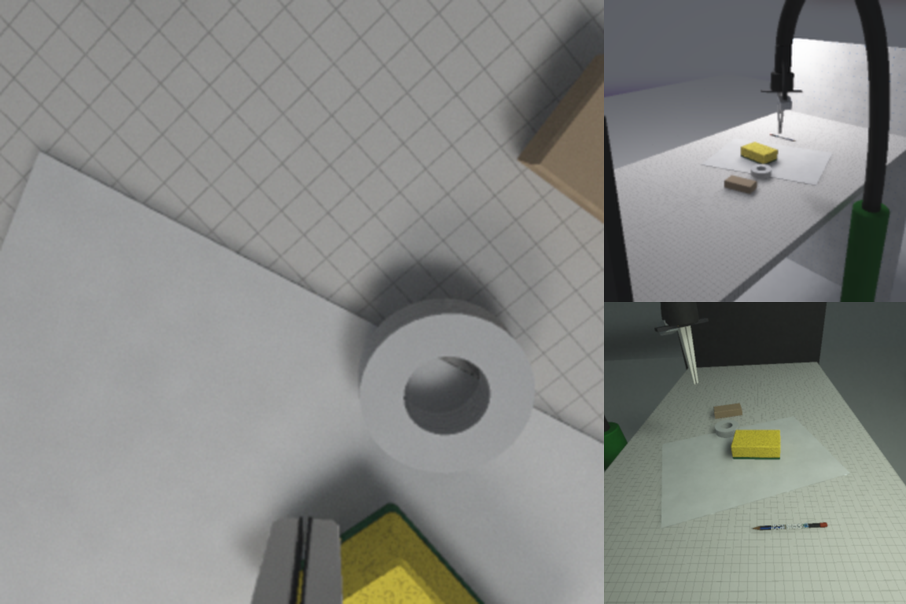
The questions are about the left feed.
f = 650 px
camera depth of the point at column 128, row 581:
29.3 centimetres
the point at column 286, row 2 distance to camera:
22.0 centimetres
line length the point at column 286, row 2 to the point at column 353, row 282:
10.2 centimetres
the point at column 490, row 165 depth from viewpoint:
23.2 centimetres
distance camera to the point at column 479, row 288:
24.6 centimetres
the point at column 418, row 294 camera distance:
24.8 centimetres
